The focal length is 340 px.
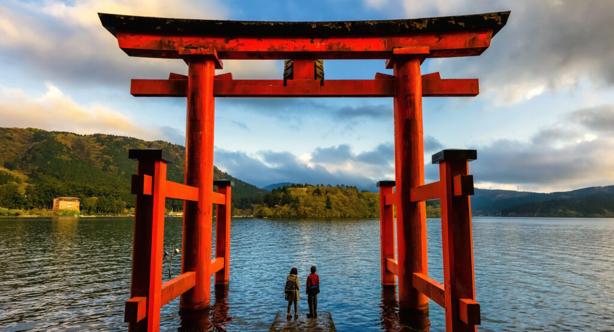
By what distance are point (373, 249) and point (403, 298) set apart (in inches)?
1323

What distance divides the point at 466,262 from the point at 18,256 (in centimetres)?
4086

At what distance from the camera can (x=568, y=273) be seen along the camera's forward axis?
27.4 m

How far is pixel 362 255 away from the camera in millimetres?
36875

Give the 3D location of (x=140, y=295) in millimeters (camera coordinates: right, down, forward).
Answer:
(-3707, 2892, 7543)

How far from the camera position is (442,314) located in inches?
547

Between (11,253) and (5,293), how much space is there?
23220 millimetres

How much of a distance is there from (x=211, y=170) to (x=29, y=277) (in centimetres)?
2033

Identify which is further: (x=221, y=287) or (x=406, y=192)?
(x=221, y=287)

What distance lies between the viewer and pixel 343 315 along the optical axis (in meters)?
14.3

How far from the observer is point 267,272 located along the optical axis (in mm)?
25438

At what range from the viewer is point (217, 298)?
1562 cm

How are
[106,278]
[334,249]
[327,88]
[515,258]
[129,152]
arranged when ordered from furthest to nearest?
1. [334,249]
2. [515,258]
3. [106,278]
4. [327,88]
5. [129,152]

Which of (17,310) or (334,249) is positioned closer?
(17,310)

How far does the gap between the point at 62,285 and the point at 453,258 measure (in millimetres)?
22471

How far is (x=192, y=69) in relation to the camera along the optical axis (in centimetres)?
1138

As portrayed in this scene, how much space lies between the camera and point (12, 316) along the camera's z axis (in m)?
13.7

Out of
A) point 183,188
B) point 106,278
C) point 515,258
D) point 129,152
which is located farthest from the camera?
point 515,258

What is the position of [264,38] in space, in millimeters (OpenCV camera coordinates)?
(-1444, -4292, 11406)

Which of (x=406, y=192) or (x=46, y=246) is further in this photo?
(x=46, y=246)

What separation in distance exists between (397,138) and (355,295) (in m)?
10.1

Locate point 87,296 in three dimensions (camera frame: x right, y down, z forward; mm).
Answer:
(-11216, 6656, 17281)

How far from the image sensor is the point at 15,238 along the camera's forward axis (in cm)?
5109
